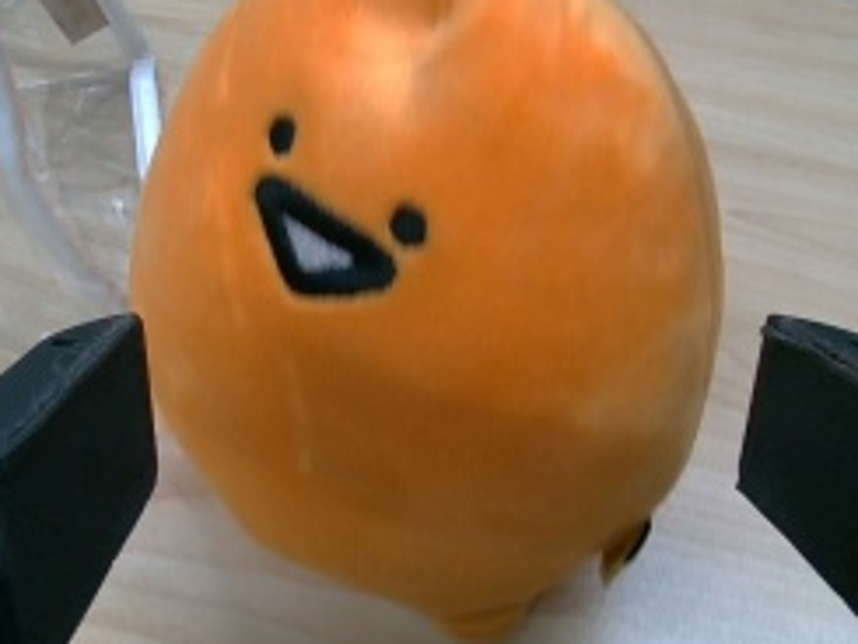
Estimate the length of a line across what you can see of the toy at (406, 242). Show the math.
Physical span ≈ 8.9 cm
Endpoints: (167, 129), (708, 386)
Span in pixels = √((708 - 167)² + (386 - 129)²) = 599 px
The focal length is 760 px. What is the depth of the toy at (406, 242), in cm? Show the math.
Distance from the camera = focal length · physical span / span in pixels = 760 · 8.9 / 599 = 11.3 cm
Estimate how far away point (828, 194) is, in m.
0.28
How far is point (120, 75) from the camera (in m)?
0.35
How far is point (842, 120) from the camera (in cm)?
30.1
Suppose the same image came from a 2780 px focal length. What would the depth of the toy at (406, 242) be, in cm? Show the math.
Distance from the camera = focal length · physical span / span in pixels = 2780 · 8.9 / 599 = 41.3 cm
